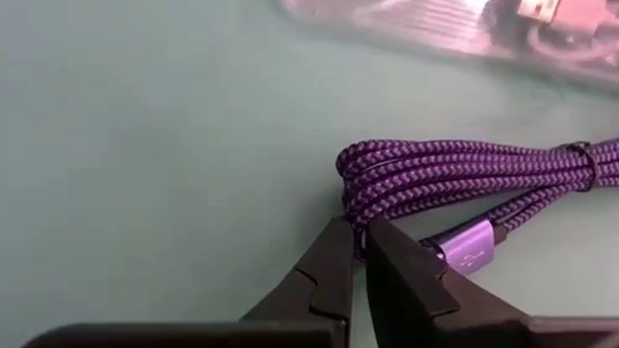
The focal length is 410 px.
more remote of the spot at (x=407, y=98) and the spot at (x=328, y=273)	the spot at (x=407, y=98)
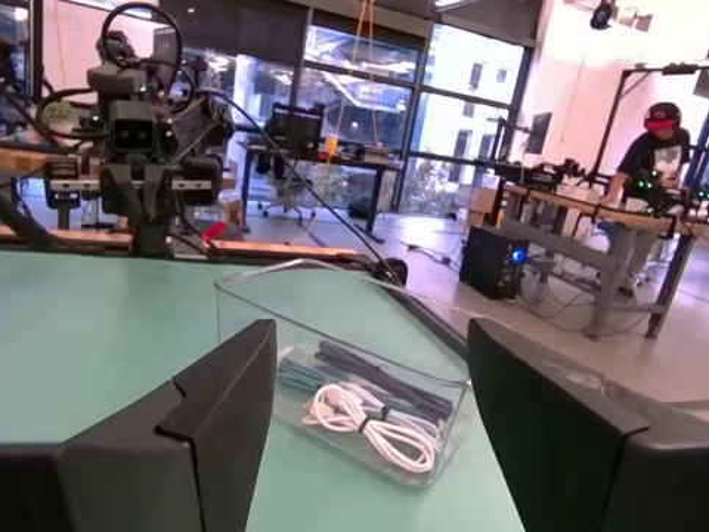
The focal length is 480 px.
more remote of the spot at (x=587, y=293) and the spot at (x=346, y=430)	the spot at (x=587, y=293)
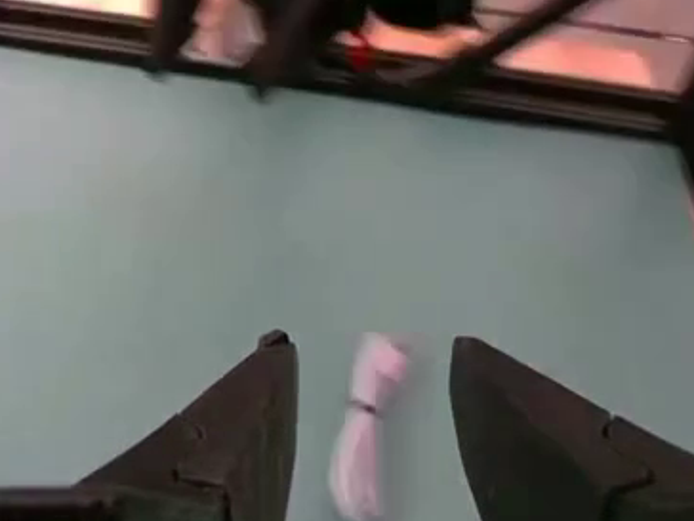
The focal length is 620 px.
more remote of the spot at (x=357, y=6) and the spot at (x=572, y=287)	the spot at (x=572, y=287)
